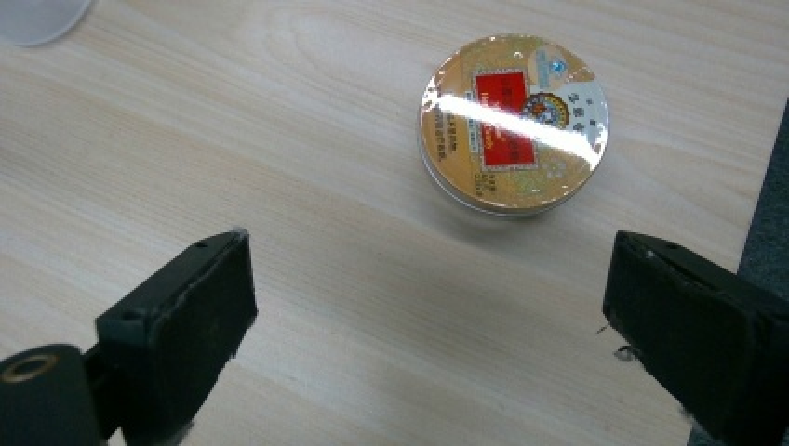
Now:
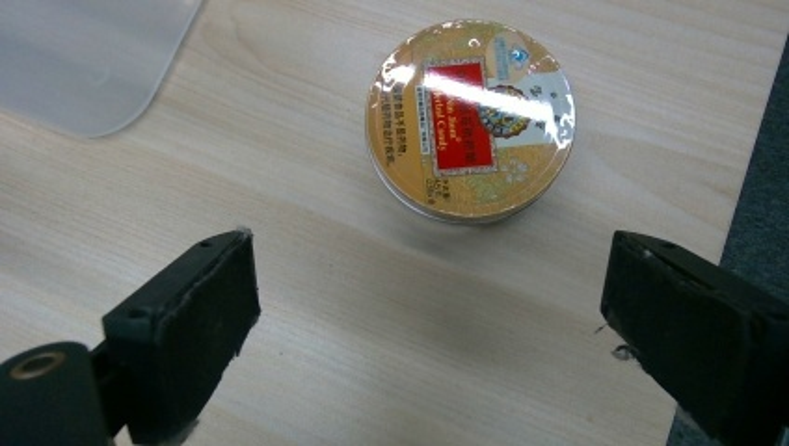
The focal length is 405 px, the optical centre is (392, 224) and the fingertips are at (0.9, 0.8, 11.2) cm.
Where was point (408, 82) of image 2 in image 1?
[458, 88]
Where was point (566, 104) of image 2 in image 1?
[601, 110]
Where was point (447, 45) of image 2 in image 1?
[493, 56]
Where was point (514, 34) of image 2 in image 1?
[553, 47]
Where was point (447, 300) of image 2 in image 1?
[488, 287]
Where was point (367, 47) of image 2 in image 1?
[414, 57]
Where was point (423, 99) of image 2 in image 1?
[471, 103]
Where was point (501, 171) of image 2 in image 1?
[542, 168]
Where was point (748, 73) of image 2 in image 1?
[765, 86]
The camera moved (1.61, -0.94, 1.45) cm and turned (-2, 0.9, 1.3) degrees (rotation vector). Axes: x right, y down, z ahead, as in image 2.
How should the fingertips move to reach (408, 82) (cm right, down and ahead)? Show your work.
Same point in image 1: (458, 88)
Lens distortion: small
Without the rotation = (458, 88) rotated by (2, -0.9, -1.3) degrees = (449, 71)
Disparity in x = 449 - 408 = 41 px
Pixels from centre = 449 - 392 = 57 px
Depth = (focal length * move right - pixels from centre * move ahead) / disparity = (405 * 1.61 - 57 * 1.45) / 41 = (652.05 - 82.65) / 41 = 569.4 / 41 = 13.9 cm
Right of the camera = (x - centre x) * depth / focal length = (408 - 392) * 13.9 / 405 = 0.5 cm
Down from the camera = (y - centre y) * depth / focal length = (82 - 224) * 13.9 / 405 = -4.9 cm
Offset = (right, down, depth) - fingertips = (0.5, -4.9, 13.9) - (0.9, 0.8, 11.2) = (-0.4, -5.7, 2.7) cm
Between the fingers? no
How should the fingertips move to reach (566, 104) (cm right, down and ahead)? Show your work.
Same point in image 1: (601, 110)
Lens distortion: small
Without the rotation = (601, 110) rotated by (2, -0.9, -1.3) degrees = (592, 91)
Disparity in x = 592 - 566 = 26 px
Pixels from centre = 592 - 392 = 200 px
Depth = (focal length * move right - pixels from centre * move ahead) / disparity = (405 * 1.61 - 200 * 1.45) / 26 = (652.05 - 290) / 26 = 362.05 / 26 = 13.9 cm
Right of the camera = (x - centre x) * depth / focal length = (566 - 392) * 13.9 / 405 = 6.0 cm
Down from the camera = (y - centre y) * depth / focal length = (104 - 224) * 13.9 / 405 = -4.1 cm
Offset = (right, down, depth) - fingertips = (6.0, -4.1, 13.9) - (0.9, 0.8, 11.2) = (5.1, -4.9, 2.7) cm
Between the fingers? no
